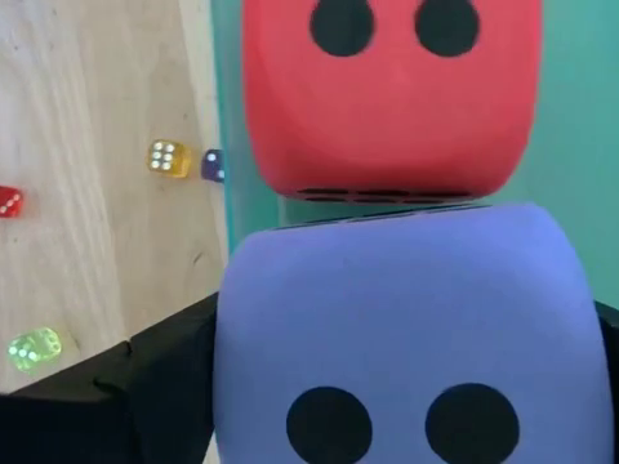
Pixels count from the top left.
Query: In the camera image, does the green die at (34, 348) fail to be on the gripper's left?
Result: no
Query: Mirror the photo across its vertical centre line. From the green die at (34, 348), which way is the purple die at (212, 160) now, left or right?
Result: left
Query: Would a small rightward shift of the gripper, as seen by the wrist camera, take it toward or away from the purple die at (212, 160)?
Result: away from
